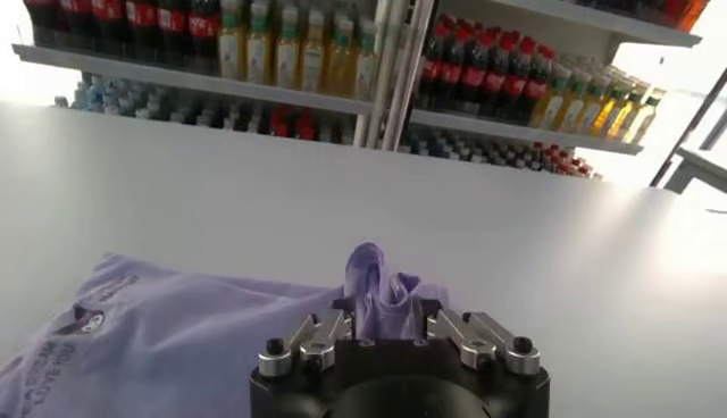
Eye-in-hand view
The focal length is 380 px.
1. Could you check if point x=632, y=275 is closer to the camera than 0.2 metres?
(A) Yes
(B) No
B
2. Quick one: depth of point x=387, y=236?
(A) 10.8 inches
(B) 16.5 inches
B
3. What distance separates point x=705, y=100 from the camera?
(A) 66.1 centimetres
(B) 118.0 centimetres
B
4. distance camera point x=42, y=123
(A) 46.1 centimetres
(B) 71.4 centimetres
A
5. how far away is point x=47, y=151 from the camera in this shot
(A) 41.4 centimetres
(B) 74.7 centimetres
A
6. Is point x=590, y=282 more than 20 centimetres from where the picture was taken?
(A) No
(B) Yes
B
